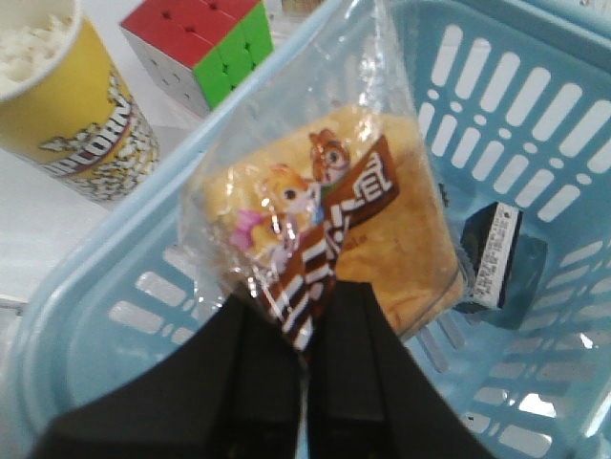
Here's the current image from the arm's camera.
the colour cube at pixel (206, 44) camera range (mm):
381
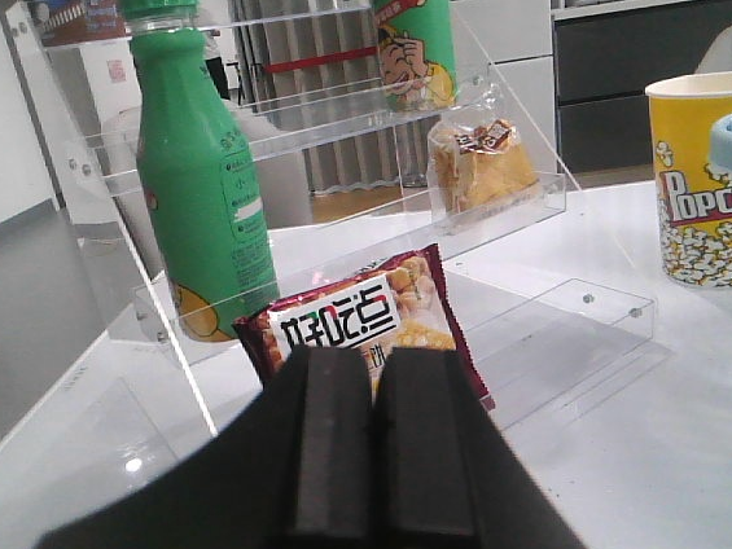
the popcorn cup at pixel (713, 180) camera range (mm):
528
